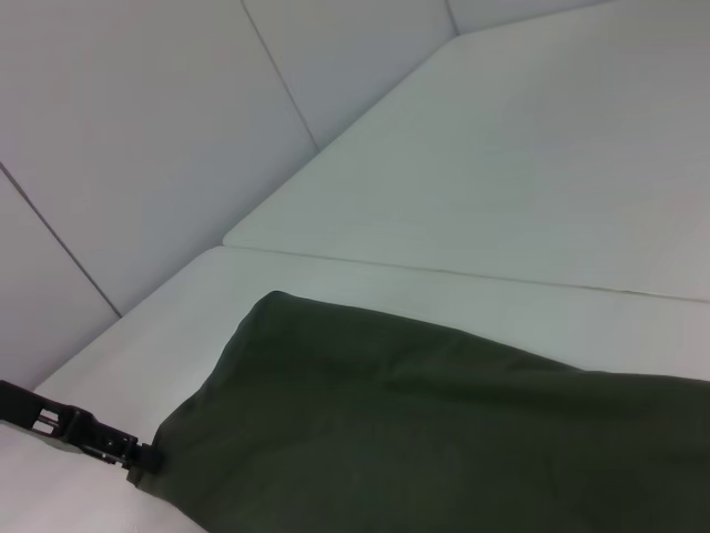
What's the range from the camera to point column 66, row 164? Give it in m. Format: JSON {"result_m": 0.822}
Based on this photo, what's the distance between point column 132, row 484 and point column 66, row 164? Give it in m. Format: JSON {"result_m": 0.435}
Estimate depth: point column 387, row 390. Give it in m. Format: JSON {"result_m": 0.500}
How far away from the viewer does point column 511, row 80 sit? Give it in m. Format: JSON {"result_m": 0.918}
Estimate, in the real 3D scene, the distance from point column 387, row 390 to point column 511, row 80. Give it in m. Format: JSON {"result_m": 0.573}
